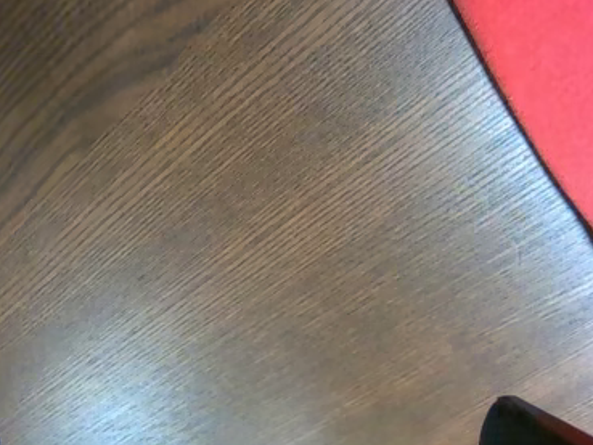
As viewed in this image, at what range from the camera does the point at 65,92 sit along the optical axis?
17.8cm

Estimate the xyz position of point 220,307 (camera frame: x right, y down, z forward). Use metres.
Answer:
(-0.034, 0.038, 0.230)

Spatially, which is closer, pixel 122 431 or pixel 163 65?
pixel 163 65

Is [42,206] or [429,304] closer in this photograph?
[42,206]

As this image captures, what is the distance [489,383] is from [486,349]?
0.02 metres

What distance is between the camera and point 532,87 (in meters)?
0.19

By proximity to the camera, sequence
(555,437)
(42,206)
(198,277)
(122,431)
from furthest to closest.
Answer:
(122,431) > (198,277) > (42,206) > (555,437)

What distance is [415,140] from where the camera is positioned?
198 millimetres

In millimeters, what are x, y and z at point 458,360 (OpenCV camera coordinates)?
(76, 65, 255)

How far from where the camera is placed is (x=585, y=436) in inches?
3.08

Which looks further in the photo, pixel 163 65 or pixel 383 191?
pixel 383 191

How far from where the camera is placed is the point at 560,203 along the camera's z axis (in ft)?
0.71

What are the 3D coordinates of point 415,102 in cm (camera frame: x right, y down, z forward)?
(4.1, -4.3, 19.1)

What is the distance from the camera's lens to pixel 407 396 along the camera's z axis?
0.870 ft

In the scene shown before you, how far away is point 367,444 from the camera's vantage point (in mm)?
282

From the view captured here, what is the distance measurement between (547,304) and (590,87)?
99mm

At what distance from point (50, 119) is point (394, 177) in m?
0.13

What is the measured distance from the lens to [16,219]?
0.659 feet

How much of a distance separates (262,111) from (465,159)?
3.09 inches

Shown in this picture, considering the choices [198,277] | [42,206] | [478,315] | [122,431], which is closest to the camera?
[42,206]

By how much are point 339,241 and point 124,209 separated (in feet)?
0.29

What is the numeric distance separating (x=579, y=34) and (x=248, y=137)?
0.11m

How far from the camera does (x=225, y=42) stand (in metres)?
0.17
